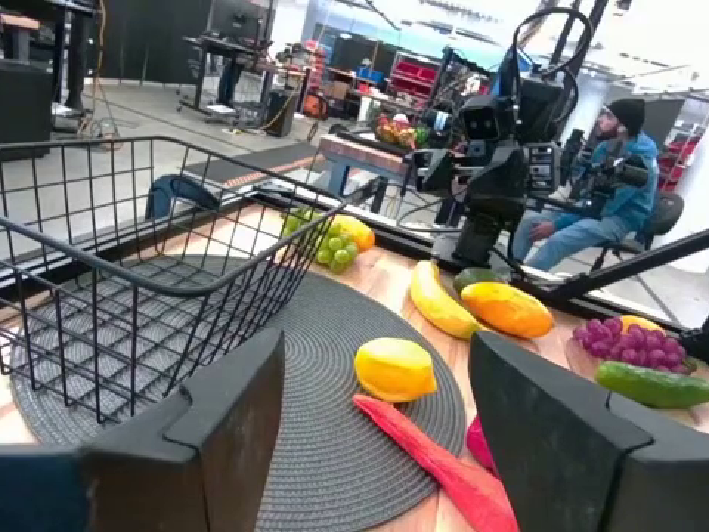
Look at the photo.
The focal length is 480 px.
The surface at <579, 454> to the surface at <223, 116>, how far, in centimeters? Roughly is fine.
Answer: Straight line: 472 cm.
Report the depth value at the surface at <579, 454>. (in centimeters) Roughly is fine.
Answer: Roughly 7 cm from the viewpoint.
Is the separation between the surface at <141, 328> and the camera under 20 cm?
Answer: No.
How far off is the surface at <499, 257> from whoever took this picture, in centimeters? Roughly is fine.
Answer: It's 80 cm away.
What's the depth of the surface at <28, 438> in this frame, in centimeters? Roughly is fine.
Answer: Looks like 27 cm.
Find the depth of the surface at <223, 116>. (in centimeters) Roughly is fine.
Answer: It's about 440 cm away.
